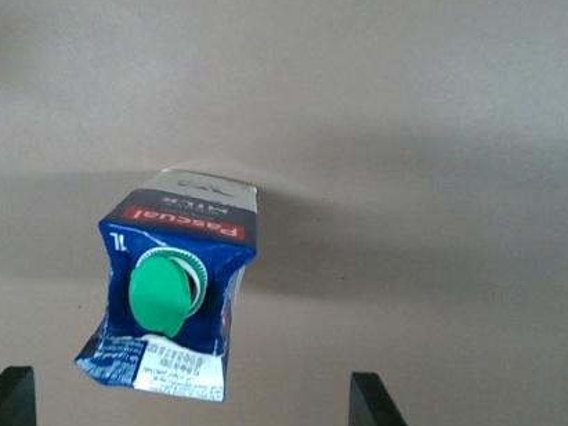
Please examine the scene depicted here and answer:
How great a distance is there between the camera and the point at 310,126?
16.22 inches

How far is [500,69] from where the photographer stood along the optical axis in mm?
413

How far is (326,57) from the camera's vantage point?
40.2 centimetres

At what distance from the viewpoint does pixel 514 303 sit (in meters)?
0.452

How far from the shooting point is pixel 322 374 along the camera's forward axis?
454mm

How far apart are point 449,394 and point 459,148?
0.205 meters

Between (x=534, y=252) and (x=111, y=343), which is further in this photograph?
(x=534, y=252)

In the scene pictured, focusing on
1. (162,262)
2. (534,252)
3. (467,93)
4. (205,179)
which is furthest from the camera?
(534,252)

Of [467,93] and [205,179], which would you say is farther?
[467,93]

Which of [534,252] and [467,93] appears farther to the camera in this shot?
[534,252]

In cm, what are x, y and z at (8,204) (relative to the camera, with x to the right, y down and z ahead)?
(-22.0, -0.7, 40.8)

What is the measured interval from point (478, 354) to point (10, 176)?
406mm

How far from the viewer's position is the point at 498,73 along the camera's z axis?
16.29 inches

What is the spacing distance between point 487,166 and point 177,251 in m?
0.286

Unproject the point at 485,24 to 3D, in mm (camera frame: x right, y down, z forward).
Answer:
(147, -139, 406)

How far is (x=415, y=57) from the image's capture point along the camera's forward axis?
0.407 meters

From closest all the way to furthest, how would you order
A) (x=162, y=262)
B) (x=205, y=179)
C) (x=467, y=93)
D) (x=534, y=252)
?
(x=162, y=262) < (x=205, y=179) < (x=467, y=93) < (x=534, y=252)

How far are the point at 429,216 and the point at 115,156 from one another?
0.250 meters

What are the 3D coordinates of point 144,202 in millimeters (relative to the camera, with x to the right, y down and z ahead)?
(-73, -5, 273)

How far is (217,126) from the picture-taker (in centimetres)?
40.7

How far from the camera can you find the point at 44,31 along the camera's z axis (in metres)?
0.383

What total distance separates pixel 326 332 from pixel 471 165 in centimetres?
17.4

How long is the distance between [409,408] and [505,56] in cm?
29.2
